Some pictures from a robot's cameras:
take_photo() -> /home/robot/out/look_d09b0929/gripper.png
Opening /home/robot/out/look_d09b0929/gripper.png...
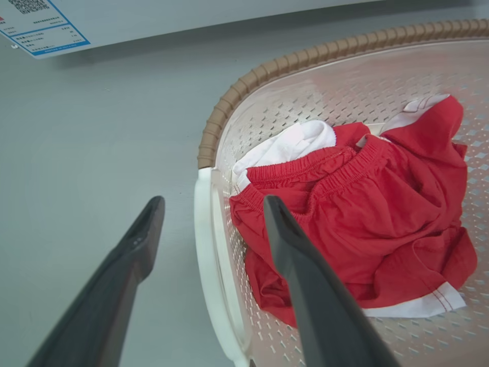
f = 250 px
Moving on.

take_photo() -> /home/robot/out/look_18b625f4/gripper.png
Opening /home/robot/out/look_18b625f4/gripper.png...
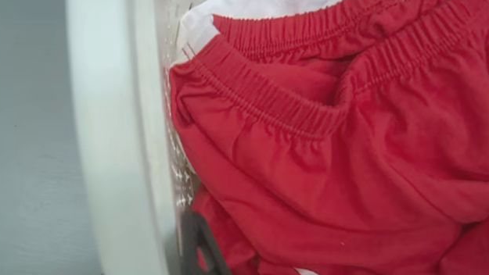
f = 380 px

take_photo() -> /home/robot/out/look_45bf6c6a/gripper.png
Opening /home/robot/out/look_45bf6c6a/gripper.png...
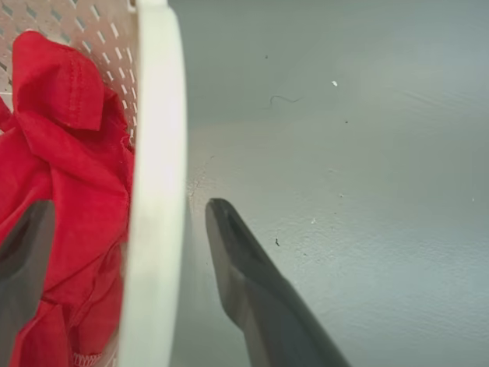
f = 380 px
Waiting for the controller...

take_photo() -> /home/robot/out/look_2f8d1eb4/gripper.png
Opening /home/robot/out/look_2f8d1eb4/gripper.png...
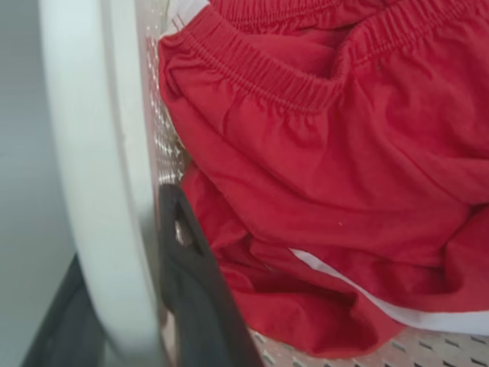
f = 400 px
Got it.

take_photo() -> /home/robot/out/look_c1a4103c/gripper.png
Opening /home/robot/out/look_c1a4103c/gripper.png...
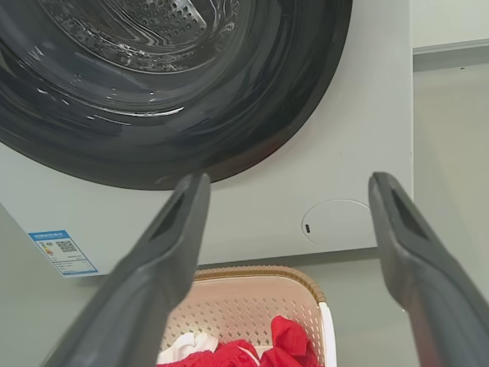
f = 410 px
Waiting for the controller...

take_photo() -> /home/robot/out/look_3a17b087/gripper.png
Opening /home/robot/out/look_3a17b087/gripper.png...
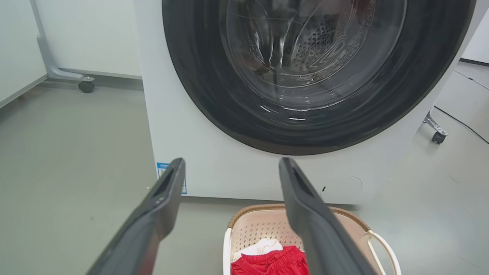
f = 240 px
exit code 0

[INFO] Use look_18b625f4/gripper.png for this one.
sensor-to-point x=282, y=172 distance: 0.18 m
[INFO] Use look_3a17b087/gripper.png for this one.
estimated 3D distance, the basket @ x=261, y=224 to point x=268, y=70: 0.33 m
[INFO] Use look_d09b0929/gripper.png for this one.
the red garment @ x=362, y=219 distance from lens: 0.24 m
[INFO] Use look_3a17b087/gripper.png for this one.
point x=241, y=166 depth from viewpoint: 0.57 m
